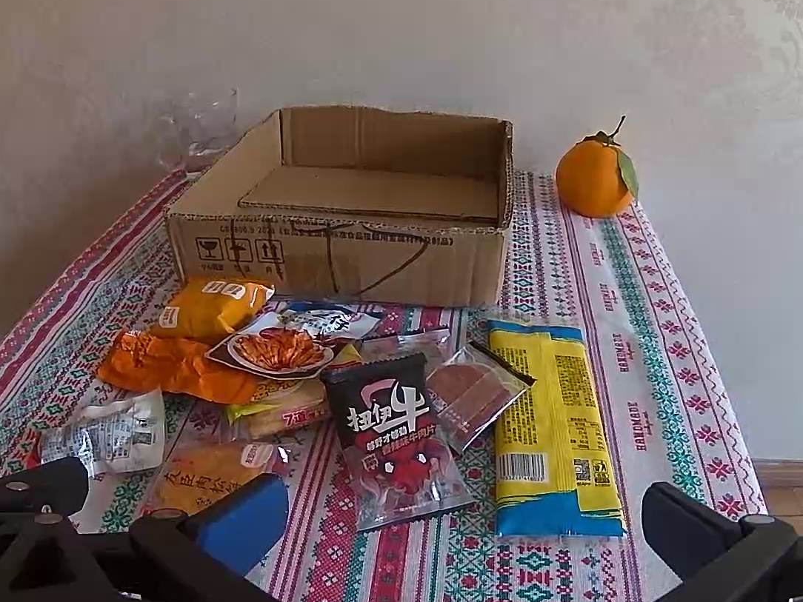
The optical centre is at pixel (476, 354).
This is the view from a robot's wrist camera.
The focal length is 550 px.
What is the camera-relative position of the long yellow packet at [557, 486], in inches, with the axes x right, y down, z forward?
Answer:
(1.8, 2.7, 10.9)
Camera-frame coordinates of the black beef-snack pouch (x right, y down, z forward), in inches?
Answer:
(-1.4, 2.0, 10.5)
